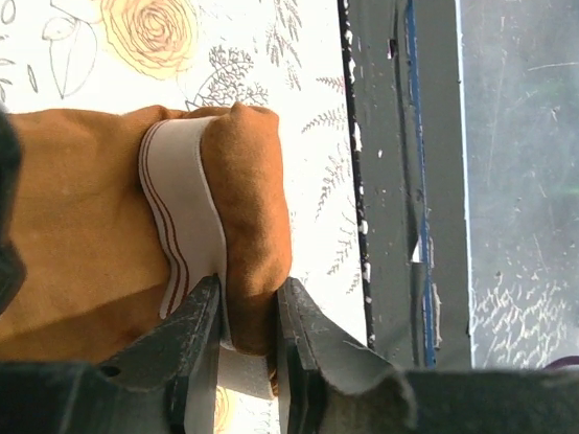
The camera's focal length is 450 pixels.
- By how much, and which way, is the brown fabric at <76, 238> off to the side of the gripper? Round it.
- Roughly 5 cm left.
